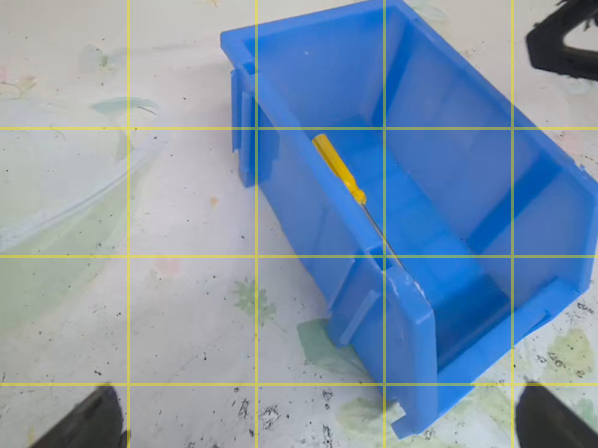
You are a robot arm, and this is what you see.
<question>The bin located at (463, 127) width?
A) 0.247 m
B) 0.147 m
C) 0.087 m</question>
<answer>A) 0.247 m</answer>
